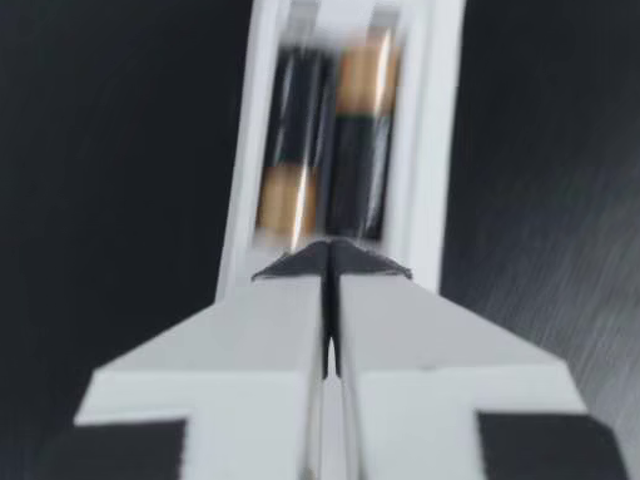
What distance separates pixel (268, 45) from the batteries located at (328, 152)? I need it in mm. 31 mm
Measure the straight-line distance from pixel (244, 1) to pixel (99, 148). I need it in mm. 58 mm
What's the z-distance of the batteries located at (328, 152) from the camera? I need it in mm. 200 mm
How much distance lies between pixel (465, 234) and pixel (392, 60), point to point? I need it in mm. 51 mm
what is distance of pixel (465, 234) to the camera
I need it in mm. 217 mm
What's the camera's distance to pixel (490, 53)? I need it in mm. 223 mm
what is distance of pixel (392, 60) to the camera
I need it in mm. 202 mm
